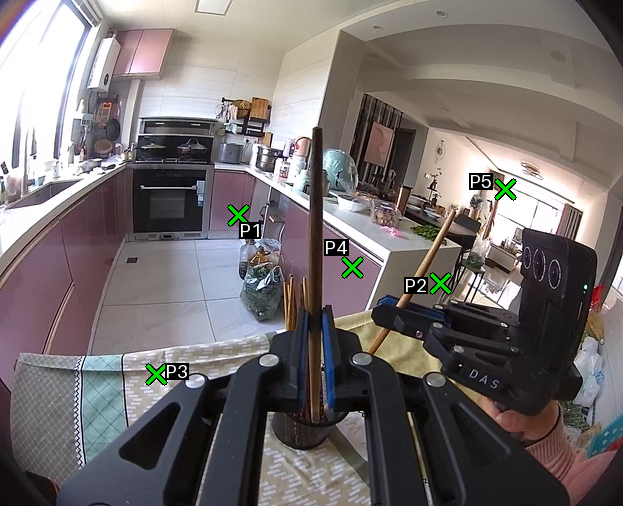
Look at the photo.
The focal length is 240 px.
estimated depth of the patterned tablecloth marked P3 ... 0.3 metres
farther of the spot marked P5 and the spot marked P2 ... the spot marked P5
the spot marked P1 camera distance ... 2.4 metres
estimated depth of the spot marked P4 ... 1.0 metres
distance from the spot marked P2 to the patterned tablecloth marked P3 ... 1.2 metres
